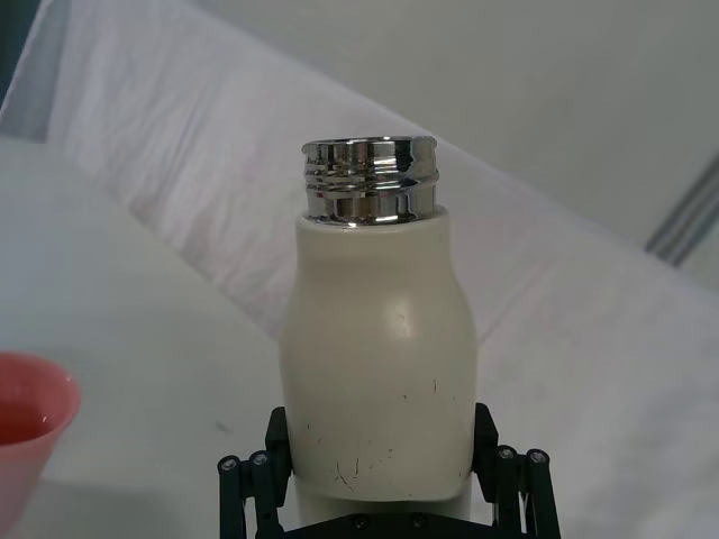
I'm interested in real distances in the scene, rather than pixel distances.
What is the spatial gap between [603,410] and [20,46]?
3.754ft

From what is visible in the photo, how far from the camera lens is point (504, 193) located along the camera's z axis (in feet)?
1.60

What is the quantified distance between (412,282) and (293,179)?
20.42 inches

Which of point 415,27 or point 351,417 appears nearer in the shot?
point 351,417

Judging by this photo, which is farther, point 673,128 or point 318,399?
point 673,128

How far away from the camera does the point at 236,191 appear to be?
65.7 centimetres

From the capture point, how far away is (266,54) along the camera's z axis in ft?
2.02

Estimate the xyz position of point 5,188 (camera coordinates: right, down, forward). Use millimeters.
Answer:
(-463, -114, 562)

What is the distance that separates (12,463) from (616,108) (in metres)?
0.74

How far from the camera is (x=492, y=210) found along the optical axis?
49.5 cm

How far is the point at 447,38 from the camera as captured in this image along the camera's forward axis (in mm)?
708

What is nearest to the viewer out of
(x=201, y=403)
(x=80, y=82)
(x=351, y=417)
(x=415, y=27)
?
(x=351, y=417)

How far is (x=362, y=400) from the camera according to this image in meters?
0.13

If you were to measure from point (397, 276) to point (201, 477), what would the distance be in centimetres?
28.9

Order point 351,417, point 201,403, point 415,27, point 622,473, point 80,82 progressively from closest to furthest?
point 351,417, point 201,403, point 622,473, point 415,27, point 80,82

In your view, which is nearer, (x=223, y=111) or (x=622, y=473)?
(x=622, y=473)

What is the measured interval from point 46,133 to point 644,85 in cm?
103.7

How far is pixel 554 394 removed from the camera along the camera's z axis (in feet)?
1.57

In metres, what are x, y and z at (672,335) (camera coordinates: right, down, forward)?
(0.297, 0.057, 0.426)

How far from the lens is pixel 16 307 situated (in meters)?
0.39

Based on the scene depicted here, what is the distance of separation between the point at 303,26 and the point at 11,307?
26.72 inches

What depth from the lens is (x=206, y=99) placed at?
26.30 inches

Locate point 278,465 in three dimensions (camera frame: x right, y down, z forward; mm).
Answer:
(-30, 64, 149)
